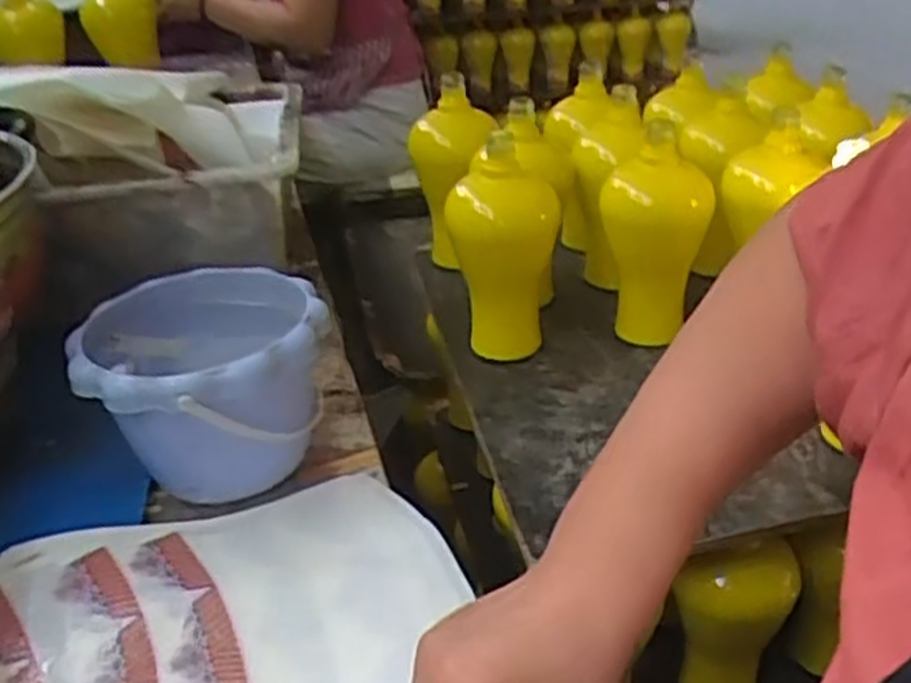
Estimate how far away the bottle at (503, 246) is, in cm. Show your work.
Opposite edges: (503, 129), (503, 362)
Real span ≈ 22.7 cm
Apparent span = 362 - 129 = 233 px
Focal length ≈ 910 px
Depth = focal length · real span / apparent span = 910 · 22.7 / 233 = 88.7 cm
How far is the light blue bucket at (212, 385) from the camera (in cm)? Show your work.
Opposite edges: (68, 382), (317, 383)
Real span ≈ 16.7 cm
Apparent span = √((317 - 68)² + (383 - 382)²) = 249 px
Depth = focal length · real span / apparent span = 910 · 16.7 / 249 = 61.0 cm
